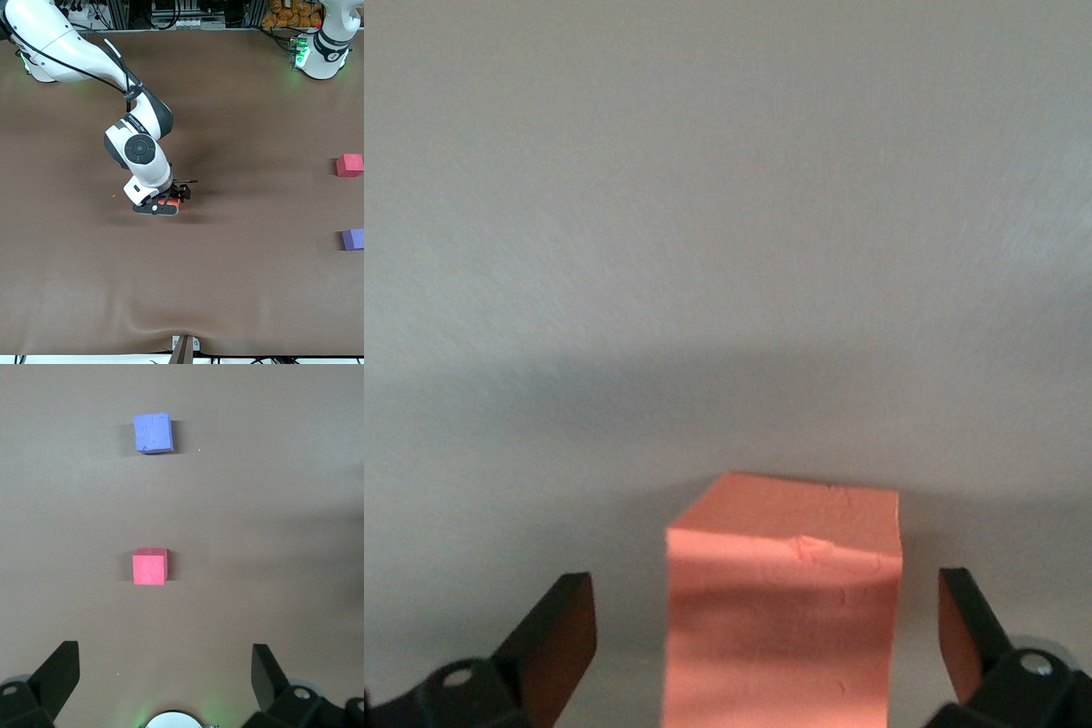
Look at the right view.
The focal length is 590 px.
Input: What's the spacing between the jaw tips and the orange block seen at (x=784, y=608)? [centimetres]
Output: 1.5
